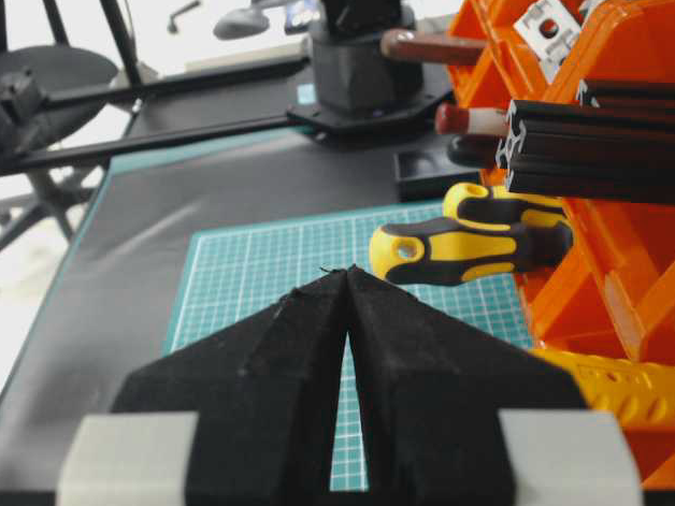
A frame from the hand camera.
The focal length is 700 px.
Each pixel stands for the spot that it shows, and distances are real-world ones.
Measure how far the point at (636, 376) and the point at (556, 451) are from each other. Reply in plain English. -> Close to 20.6 cm.
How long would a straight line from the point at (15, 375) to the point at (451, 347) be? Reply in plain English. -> Approximately 50.6 cm.
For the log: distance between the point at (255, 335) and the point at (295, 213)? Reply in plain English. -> My estimate is 52.6 cm.
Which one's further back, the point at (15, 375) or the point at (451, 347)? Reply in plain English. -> The point at (15, 375) sits farther back.
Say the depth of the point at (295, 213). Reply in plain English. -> It's 62.0 cm away.
